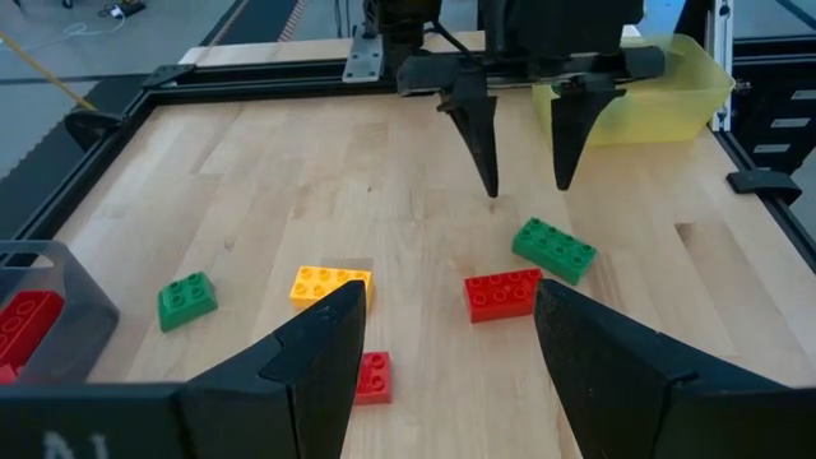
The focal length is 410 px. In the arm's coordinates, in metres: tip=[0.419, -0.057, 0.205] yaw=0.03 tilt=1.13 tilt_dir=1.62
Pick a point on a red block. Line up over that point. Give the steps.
Red block: at (500, 293)
Spot straight below the gripper: below the image
Error right in the image ≈ 0.050 m
Error up in the image ≈ 0.133 m
Image right, in the arm's axes = (cos(yaw), sin(yaw)) = (cos(0.03), sin(0.03)) = (1.000, 0.030)
Image up, in the arm's axes = (-sin(yaw), cos(yaw)) = (-0.030, 1.000)
Move = error right × image right + error up × image up = 0.050 × (1.000, 0.030) + 0.133 × (-0.030, 1.000) = (0.046, 0.135) m
Target = tip + move = (0.419, -0.057) + (0.046, 0.135) = (0.465, 0.078) m
Distance to move = √(0.046² + 0.135²) = 0.143 m
Lined up before the move (within 0.02 m)? 0.143 ≥ 0.02, so no
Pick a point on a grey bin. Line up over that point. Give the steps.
Grey bin: at (60, 362)
Spot straight below the gripper: below the image
Error right in the image ≈ -0.278 m
Error up in the image ≈ 0.081 m
Image right, in the arm's axes = (cos(yaw), sin(yaw)) = (cos(0.03), sin(0.03)) = (1.000, 0.030)
Image up, in the arm's axes = (-sin(yaw), cos(yaw)) = (-0.030, 1.000)
Move = error right × image right + error up × image up = -0.278 × (1.000, 0.030) + 0.081 × (-0.030, 1.000) = (-0.280, 0.073) m
Target = tip + move = (0.419, -0.057) + (-0.280, 0.073) = (0.139, 0.016) m
Distance to move = √((-0.280)² + 0.073²) = 0.289 m
Lined up before the move (within 0.02 m)? 0.289 ≥ 0.02, so no
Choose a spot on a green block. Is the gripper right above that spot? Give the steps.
Green block: at (545, 246)
Spot straight below the gripper: below the image
Error right in the image ≈ 0.095 m
Error up in the image ≈ 0.178 m
Image right, in the arm's axes = (cos(yaw), sin(yaw)) = (cos(0.03), sin(0.03)) = (1.000, 0.030)
Image up, in the arm's axes = (-sin(yaw), cos(yaw)) = (-0.030, 1.000)
Move = error right × image right + error up × image up = 0.095 × (1.000, 0.030) + 0.178 × (-0.030, 1.000) = (0.090, 0.181) m
Target = tip + move = (0.419, -0.057) + (0.090, 0.181) = (0.509, 0.124) m
Distance to move = √(0.090² + 0.181²) = 0.202 m
Lined up (within 0.02 m)? 0.202 ≥ 0.02, so no
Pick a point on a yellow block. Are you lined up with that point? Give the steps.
Yellow block: at (319, 281)
Spot straight below the gripper: below the image
Error right in the image ≈ -0.097 m
Error up in the image ≈ 0.153 m
Image right, in the arm's axes = (cos(yaw), sin(yaw)) = (cos(0.03), sin(0.03)) = (1.000, 0.030)
Image up, in the arm's axes = (-sin(yaw), cos(yaw)) = (-0.030, 1.000)
Move = error right × image right + error up × image up = -0.097 × (1.000, 0.030) + 0.153 × (-0.030, 1.000) = (-0.102, 0.150) m
Target = tip + move = (0.419, -0.057) + (-0.102, 0.150) = (0.317, 0.093) m
Distance to move = √((-0.102)² + 0.150²) = 0.181 m
Lined up (within 0.02 m)? 0.181 ≥ 0.02, so no
